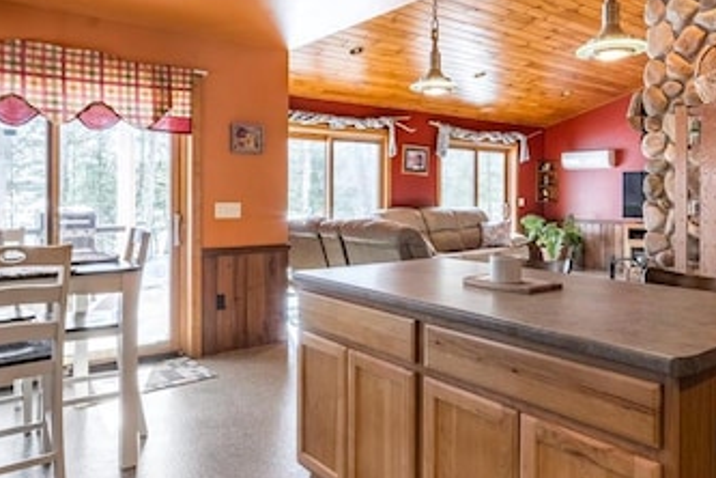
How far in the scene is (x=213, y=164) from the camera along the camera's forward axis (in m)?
4.45

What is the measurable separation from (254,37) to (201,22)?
48cm

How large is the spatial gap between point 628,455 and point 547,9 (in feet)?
17.0

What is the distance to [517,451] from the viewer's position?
161 cm

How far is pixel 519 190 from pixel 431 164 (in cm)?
203

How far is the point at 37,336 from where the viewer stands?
238 centimetres

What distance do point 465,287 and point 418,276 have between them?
1.03 ft

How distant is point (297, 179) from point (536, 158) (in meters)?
4.53

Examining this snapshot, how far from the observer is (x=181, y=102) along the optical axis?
423cm

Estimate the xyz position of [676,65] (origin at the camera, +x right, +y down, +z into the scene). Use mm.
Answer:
(2198, -1201, 4060)

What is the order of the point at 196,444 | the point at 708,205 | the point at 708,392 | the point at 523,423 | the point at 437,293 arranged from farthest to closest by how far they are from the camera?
the point at 708,205, the point at 196,444, the point at 437,293, the point at 523,423, the point at 708,392

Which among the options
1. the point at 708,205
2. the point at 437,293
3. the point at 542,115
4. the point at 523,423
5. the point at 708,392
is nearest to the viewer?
the point at 708,392

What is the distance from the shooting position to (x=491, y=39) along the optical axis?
619cm

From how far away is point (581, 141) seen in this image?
950cm

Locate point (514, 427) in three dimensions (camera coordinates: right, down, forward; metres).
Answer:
(0.41, 0.47, 1.61)

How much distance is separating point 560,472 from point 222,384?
2.71 metres

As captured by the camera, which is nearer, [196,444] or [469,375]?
[469,375]

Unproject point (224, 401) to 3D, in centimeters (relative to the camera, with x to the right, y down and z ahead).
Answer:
(-74, 90, 357)

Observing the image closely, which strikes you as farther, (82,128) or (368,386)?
(82,128)

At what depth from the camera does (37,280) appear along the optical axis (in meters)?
2.46

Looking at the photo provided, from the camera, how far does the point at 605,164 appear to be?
9.12m

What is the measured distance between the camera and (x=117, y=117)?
3943mm

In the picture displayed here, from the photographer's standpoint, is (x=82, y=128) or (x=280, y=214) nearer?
(x=82, y=128)
